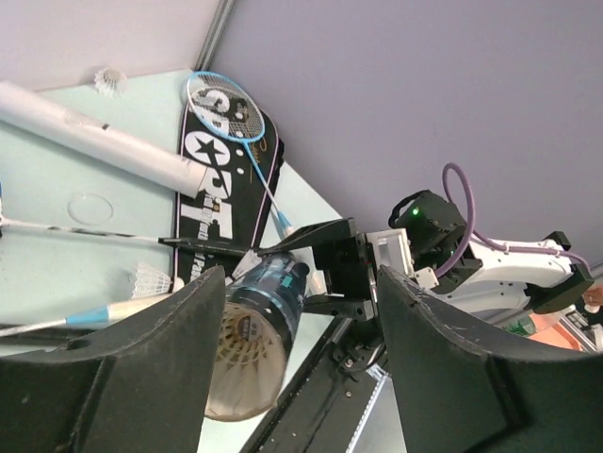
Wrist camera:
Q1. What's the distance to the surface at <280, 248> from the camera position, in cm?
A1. 43.0 centimetres.

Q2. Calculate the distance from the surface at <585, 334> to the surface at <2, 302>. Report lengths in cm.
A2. My estimate is 160.5 centimetres.

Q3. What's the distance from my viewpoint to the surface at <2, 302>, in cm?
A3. I'd say 46.7 centimetres.

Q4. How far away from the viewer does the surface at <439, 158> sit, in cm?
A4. 82.7 centimetres or so.

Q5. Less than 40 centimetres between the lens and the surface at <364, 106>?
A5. no

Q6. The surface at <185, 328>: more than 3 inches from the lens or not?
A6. yes

